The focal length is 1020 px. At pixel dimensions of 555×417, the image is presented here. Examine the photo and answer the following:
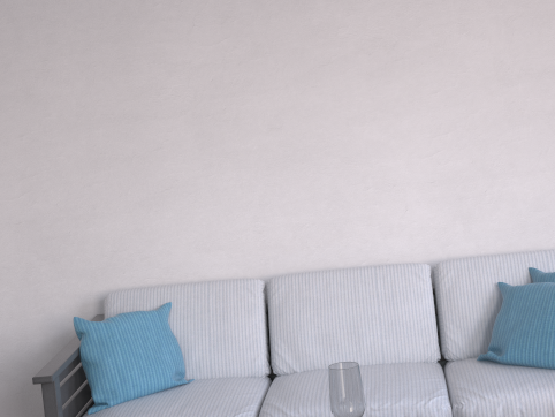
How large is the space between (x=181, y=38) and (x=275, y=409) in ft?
5.29

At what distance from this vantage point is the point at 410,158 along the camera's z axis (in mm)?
4225

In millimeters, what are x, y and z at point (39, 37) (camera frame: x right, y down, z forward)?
(-1013, -729, 4344)

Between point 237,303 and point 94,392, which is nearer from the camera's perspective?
point 94,392

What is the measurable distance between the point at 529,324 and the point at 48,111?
2165 millimetres

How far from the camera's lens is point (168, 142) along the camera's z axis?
433 cm

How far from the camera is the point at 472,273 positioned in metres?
4.02

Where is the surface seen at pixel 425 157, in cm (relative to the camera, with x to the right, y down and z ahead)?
(61, -21, 422)

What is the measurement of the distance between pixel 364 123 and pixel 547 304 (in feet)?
3.52

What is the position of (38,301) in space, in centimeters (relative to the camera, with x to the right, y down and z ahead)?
(-102, 39, 445)

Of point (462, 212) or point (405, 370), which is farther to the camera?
point (462, 212)

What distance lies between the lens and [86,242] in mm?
4404

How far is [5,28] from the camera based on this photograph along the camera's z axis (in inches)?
171

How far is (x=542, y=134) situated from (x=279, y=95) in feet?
3.62

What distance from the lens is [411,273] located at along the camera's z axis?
13.4ft

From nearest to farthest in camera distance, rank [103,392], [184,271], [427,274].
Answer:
[103,392]
[427,274]
[184,271]

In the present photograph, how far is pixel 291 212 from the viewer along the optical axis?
14.1 ft

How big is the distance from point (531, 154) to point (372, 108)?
68 centimetres

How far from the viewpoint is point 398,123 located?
13.8 ft

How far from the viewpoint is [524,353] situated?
3.66 m

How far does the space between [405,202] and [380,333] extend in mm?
580

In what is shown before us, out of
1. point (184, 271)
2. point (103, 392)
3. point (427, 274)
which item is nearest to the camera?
point (103, 392)
